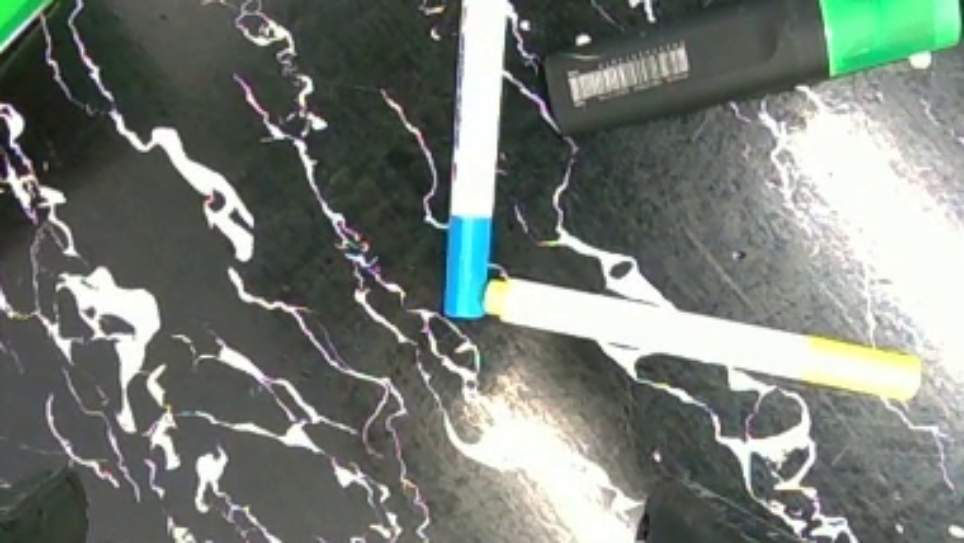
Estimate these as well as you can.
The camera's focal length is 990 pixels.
> Along the line the hand is pointing, how far ahead of the fingertips does the blue-capped marker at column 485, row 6 lie?
A: 4.6 inches B: 7.2 inches C: 2.9 inches
B: 7.2 inches
> Work out how far left or right the green cap is from the claw.
A: right: 5.2 inches B: left: 5.2 inches
A: right: 5.2 inches
> I need to center on the blue-capped marker. Shift left or right?
A: right B: left
A: right
> How far forward along the tool axis does the green cap sit relative to the gripper's fingertips?
A: 20.5 inches B: 37.9 inches C: 6.0 inches D: 11.1 inches
C: 6.0 inches
